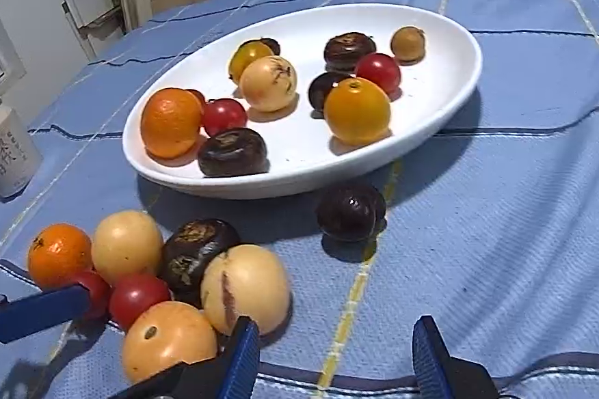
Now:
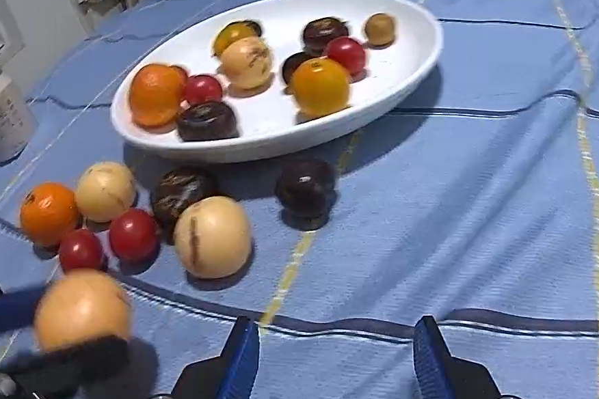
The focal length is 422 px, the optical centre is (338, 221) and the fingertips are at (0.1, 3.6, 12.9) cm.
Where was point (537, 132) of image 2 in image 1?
[593, 151]
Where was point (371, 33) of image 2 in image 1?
[398, 48]
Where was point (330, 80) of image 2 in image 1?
[372, 102]
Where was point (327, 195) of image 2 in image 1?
[375, 231]
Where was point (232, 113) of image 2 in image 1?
[260, 142]
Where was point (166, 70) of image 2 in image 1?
[183, 94]
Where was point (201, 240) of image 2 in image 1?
[235, 297]
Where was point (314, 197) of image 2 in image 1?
[363, 235]
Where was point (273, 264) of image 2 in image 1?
[323, 315]
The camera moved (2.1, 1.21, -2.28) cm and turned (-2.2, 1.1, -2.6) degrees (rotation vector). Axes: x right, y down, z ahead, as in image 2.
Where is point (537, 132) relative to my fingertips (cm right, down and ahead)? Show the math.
Match in image 1: (593, 151)
Lens distortion: too large to triangulate
Depth by eye: about 22.3 cm
Right of the camera: about 11.6 cm
Down from the camera: about -5.2 cm
Offset = (right, down, depth) - fingertips = (11.6, -5.2, 22.3) - (0.1, 3.6, 12.9) = (11.5, -8.8, 9.4) cm
Between the fingers? no
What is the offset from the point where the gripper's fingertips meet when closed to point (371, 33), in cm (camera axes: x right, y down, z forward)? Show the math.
Match in image 1: (398, 48)
Lens distortion: too large to triangulate
Depth by eye: about 31.6 cm
Right of the camera: about 2.7 cm
Down from the camera: about -15.2 cm
Offset = (right, down, depth) - fingertips = (2.7, -15.2, 31.6) - (0.1, 3.6, 12.9) = (2.6, -18.8, 18.7) cm
Between the fingers? no
